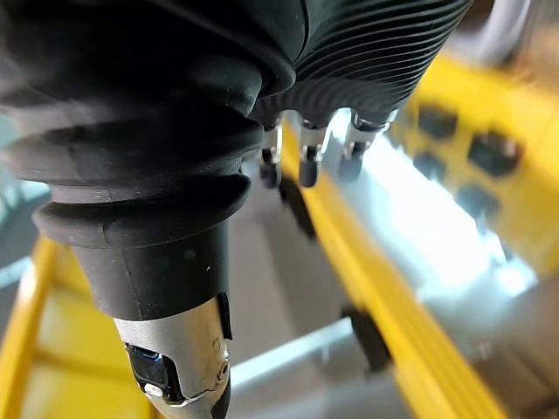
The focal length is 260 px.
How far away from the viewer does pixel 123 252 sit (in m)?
0.069

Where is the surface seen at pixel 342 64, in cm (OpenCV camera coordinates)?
(2.5, -5.7, 9.5)

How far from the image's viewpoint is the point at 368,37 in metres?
0.083

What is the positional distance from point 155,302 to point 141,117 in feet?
0.172

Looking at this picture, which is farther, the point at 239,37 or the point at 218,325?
the point at 218,325

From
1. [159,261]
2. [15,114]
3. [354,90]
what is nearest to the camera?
[15,114]

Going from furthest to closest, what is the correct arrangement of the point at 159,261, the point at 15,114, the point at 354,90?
the point at 354,90 → the point at 159,261 → the point at 15,114

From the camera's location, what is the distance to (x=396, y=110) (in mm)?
135

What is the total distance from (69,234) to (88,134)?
0.024 meters

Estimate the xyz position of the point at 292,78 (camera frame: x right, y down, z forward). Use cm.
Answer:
(0.5, -3.9, 7.1)

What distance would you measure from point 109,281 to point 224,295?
39mm

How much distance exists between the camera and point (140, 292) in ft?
0.248

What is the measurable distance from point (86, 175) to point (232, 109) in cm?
3.5

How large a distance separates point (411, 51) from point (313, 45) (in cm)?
3.4

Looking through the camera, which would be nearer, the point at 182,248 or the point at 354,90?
the point at 182,248

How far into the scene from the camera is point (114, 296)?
0.077 meters

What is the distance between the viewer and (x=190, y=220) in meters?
0.066

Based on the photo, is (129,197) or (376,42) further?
(376,42)

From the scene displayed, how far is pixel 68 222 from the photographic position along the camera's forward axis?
60mm

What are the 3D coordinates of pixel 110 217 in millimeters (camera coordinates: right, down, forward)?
(-37, -1, 60)

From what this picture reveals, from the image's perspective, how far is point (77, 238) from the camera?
0.199ft

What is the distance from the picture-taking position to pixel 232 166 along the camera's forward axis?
70 millimetres

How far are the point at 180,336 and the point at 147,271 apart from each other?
0.084ft
